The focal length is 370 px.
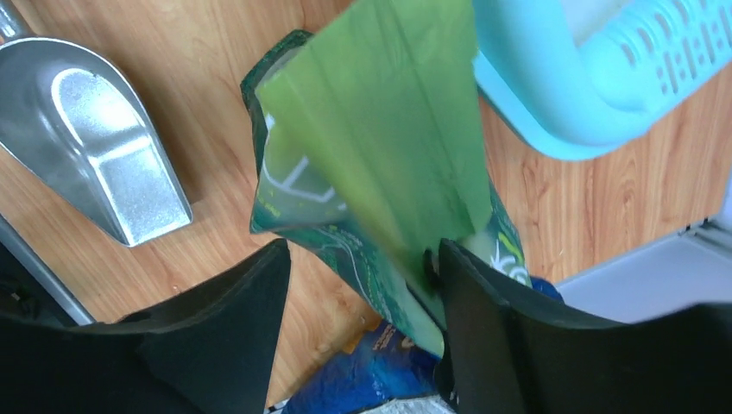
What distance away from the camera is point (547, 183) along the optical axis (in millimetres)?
388

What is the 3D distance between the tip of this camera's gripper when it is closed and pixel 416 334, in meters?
0.08

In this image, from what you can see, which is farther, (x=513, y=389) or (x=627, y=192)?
(x=627, y=192)

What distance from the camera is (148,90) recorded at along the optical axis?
0.837 ft

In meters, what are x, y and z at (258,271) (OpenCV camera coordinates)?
(-0.031, 0.019, 0.109)

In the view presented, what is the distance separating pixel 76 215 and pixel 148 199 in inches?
2.68

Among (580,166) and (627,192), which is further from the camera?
(627,192)

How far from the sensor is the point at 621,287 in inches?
20.15

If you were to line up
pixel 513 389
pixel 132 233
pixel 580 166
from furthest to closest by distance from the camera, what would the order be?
pixel 580 166
pixel 132 233
pixel 513 389

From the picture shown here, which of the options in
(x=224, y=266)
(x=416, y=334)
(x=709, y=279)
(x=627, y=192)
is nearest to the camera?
(x=416, y=334)

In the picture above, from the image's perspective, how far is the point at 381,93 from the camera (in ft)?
0.39

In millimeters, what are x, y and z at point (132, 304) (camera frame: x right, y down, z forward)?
(-200, 86, 320)

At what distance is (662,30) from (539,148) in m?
0.10

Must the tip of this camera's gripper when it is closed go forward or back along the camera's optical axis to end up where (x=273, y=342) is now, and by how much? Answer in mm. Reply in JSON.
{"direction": "back", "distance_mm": 26}

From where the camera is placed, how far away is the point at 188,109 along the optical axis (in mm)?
267

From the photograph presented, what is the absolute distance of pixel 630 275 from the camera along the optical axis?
524 mm

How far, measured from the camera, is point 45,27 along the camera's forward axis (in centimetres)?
22.6

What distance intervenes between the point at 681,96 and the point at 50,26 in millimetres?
414

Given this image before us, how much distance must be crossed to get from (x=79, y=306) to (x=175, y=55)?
224 millimetres

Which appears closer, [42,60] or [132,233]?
[42,60]

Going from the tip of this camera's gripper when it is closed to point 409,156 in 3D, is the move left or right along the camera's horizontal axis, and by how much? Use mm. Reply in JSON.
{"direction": "right", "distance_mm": 23}

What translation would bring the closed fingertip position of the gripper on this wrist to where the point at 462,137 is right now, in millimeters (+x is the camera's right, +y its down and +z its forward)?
(47, -46, 5)

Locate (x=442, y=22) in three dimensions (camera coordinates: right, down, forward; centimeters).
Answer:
(2.8, -6.5, 13.1)

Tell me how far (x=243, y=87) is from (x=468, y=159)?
0.587 ft

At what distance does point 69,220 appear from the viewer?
27.7cm

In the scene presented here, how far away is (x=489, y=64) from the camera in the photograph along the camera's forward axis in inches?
8.21

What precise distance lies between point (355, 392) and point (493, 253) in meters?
0.22
